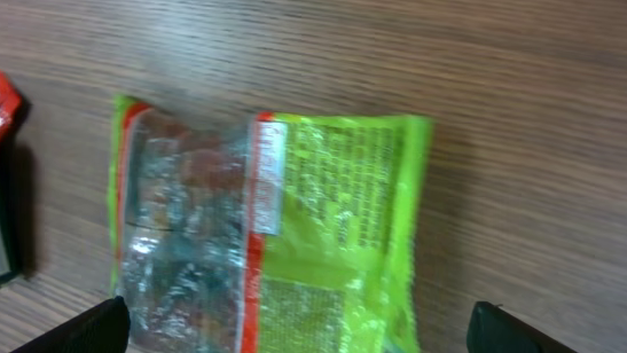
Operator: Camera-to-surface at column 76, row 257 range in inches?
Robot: ~8.9 inches
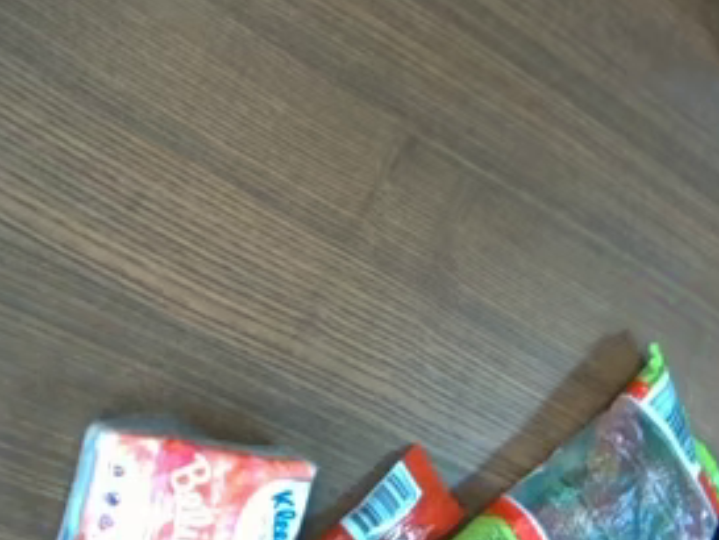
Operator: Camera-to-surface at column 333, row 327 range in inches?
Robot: ~12.4 inches
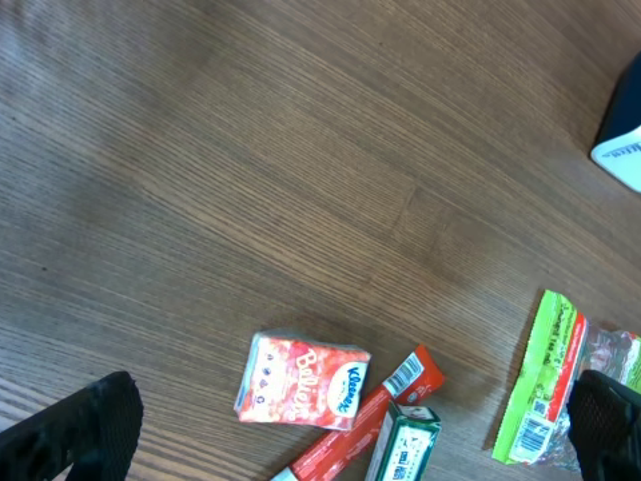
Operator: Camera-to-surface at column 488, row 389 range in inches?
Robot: ~13.2 inches
